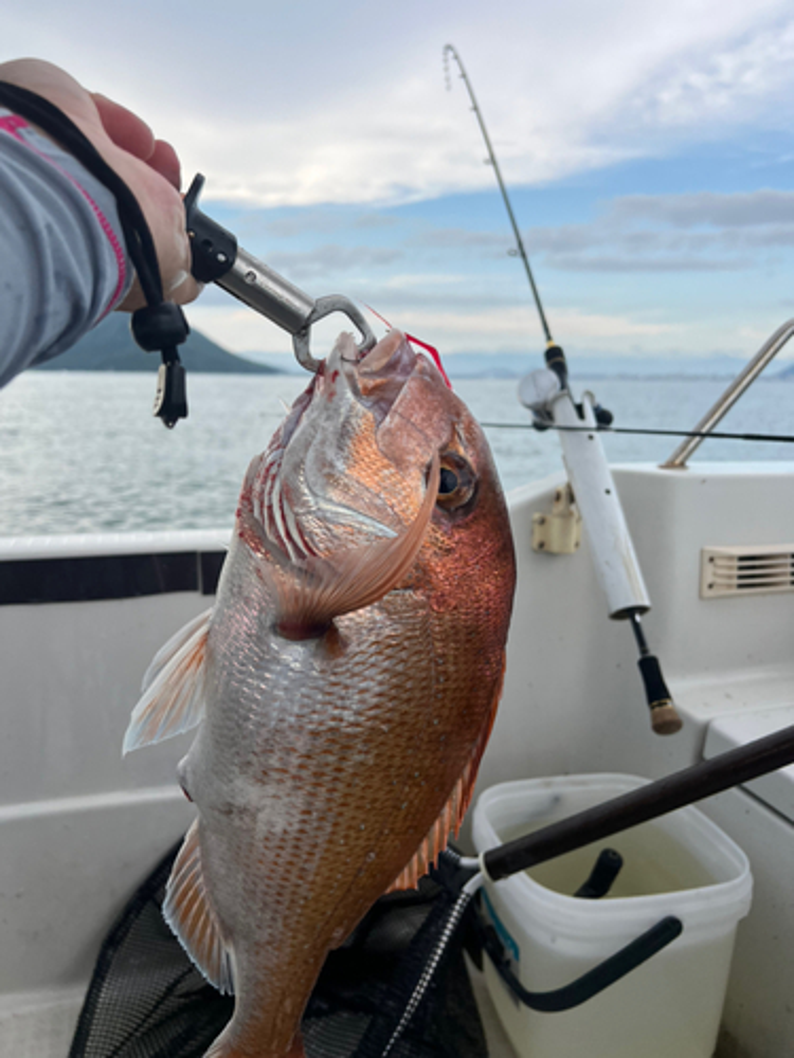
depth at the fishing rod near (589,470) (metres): 2.31
